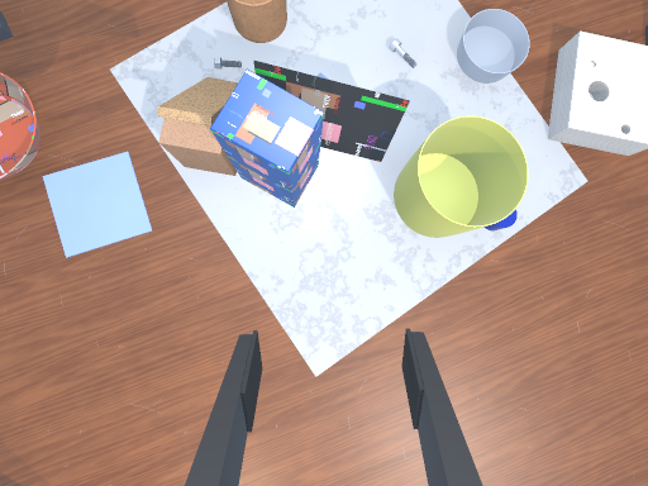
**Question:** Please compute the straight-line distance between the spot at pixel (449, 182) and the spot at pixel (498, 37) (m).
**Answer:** 0.206 metres

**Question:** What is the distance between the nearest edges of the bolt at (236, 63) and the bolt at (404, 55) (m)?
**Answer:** 0.186 metres

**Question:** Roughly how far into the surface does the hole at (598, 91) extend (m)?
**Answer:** 0.027 metres

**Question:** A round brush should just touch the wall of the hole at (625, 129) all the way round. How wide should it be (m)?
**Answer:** 0.012 metres

